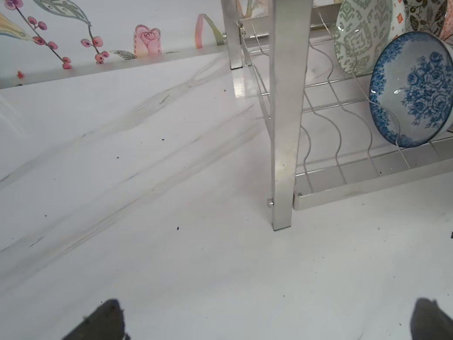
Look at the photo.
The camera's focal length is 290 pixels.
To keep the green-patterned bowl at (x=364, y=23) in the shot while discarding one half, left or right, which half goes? left
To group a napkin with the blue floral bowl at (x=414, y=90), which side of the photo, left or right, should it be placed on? right
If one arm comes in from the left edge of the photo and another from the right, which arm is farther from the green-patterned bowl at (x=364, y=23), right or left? left
